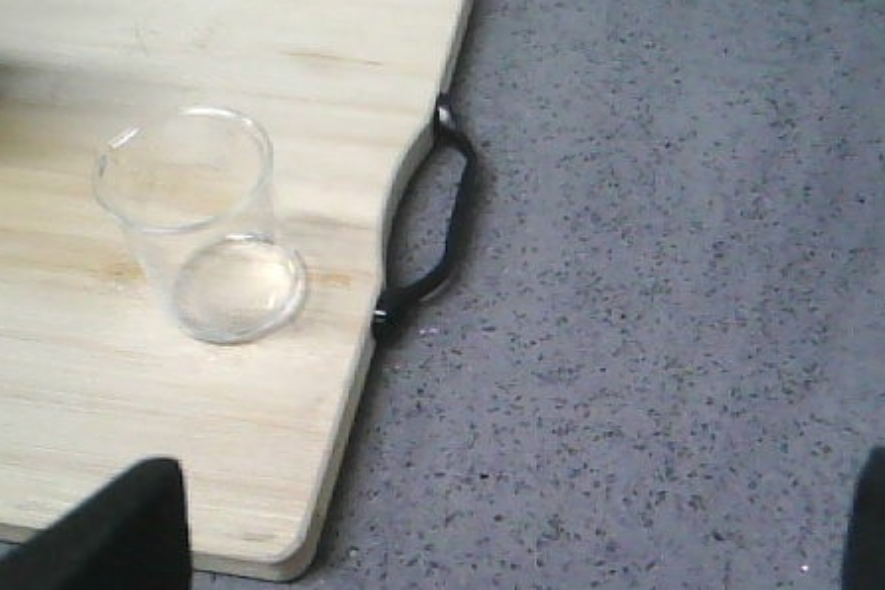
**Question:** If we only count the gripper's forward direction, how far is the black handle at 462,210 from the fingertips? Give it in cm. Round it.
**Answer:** 24 centimetres ahead.

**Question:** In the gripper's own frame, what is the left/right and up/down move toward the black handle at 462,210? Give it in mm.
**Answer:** Shift 24 millimetres to the left and 36 millimetres down.

